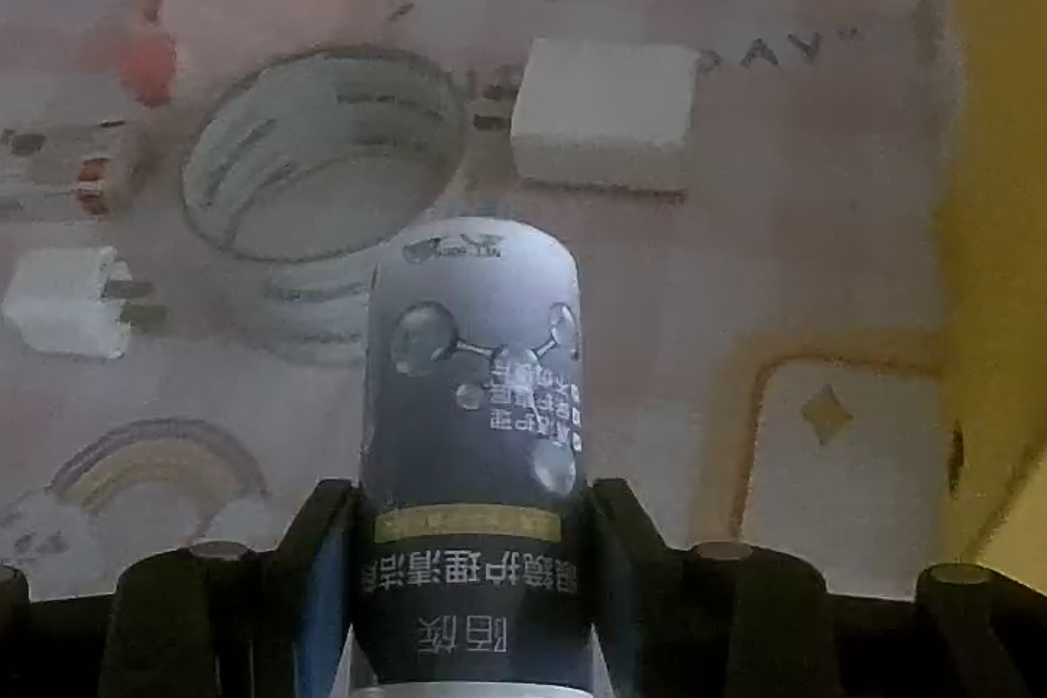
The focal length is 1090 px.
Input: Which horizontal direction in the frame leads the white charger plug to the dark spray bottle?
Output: Right.
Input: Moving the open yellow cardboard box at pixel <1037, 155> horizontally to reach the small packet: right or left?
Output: Left.
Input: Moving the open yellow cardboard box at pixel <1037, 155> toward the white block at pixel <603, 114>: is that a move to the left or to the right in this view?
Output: Left.
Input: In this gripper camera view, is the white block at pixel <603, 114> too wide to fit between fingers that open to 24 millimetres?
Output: Yep.
